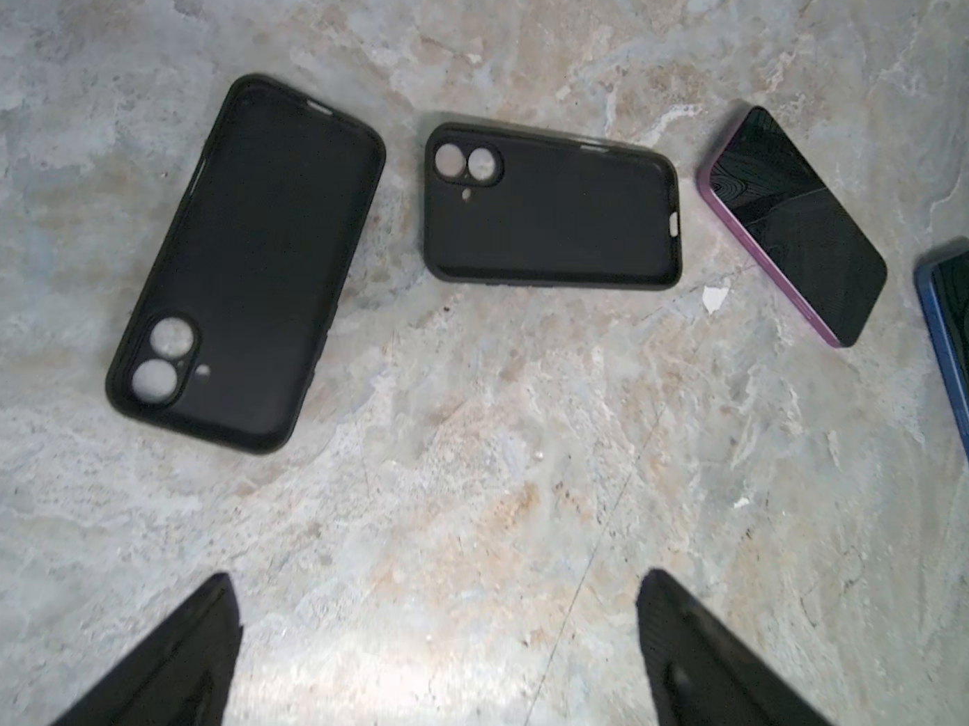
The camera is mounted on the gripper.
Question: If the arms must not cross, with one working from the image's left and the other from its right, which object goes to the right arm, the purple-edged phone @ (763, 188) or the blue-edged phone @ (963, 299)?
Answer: the blue-edged phone

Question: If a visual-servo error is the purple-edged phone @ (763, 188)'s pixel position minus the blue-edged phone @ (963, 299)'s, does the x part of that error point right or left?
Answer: left

